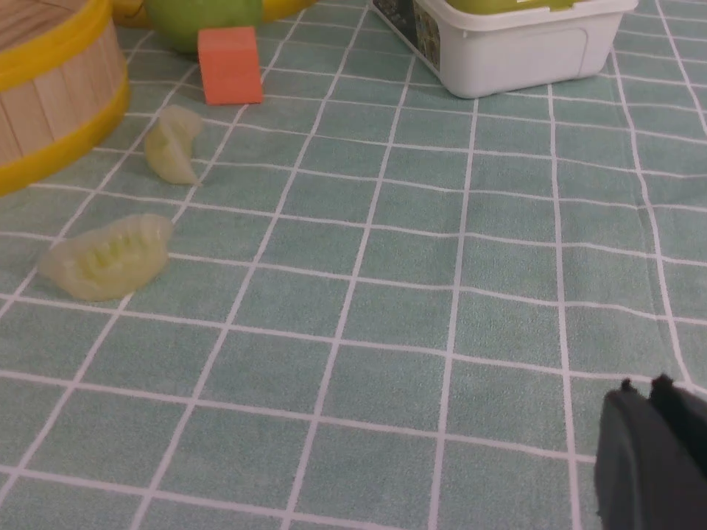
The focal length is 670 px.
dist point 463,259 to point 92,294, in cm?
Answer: 17.1 cm.
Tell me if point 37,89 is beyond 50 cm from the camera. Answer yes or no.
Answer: No.
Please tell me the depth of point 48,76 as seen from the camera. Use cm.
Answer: 35.4 cm.
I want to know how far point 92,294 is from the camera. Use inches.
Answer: 11.8 in.
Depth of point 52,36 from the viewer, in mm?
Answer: 352 mm.
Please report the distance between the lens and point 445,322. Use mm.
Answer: 293 mm.
